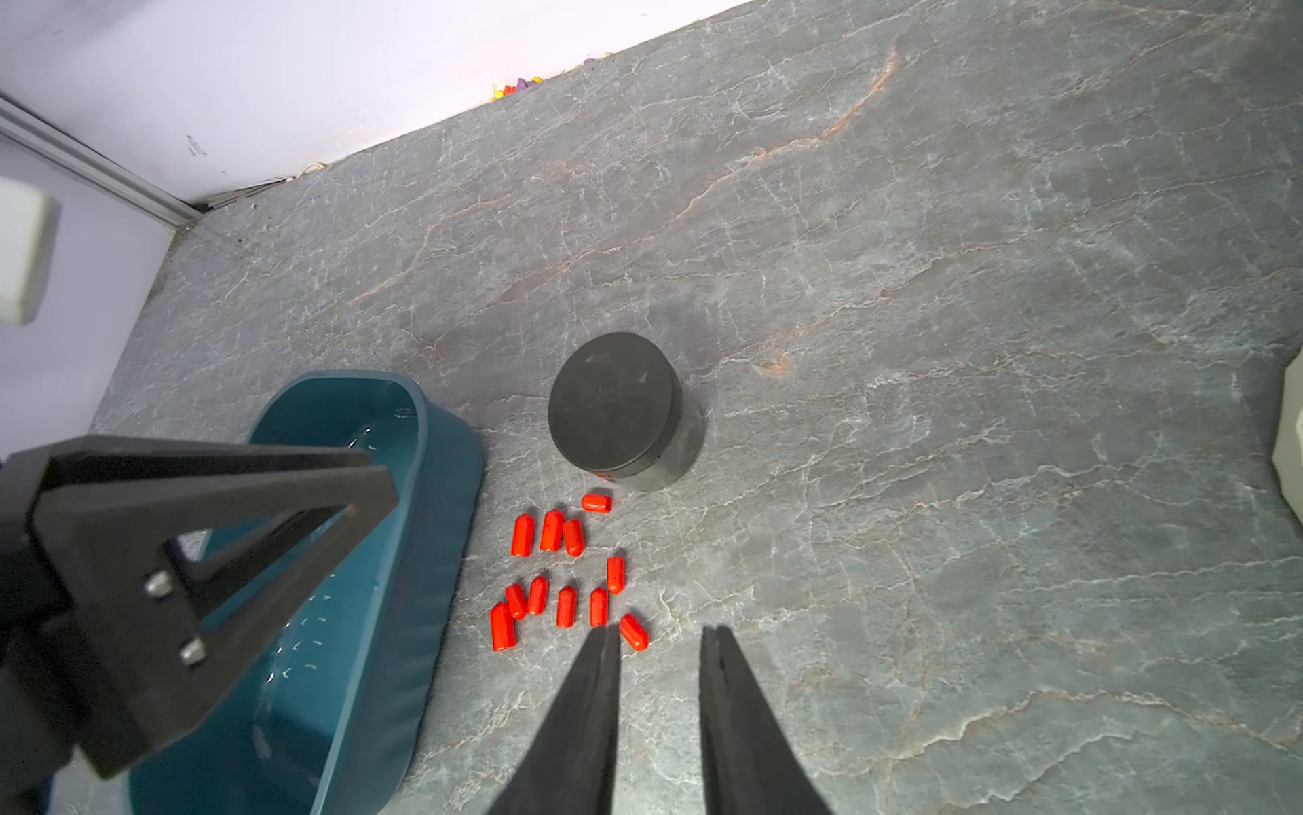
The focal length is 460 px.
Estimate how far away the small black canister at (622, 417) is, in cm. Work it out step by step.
Real span ≈ 6.6 cm
Edges: (564, 456), (679, 379)
Apparent span = √((679 − 564)² + (456 − 379)²) = 138 px
Distance from the camera = focal length × real span / apparent span = 460 × 6.6 / 138 = 22.0 cm
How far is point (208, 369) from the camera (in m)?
0.478
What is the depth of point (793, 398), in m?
0.254
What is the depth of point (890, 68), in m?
0.303
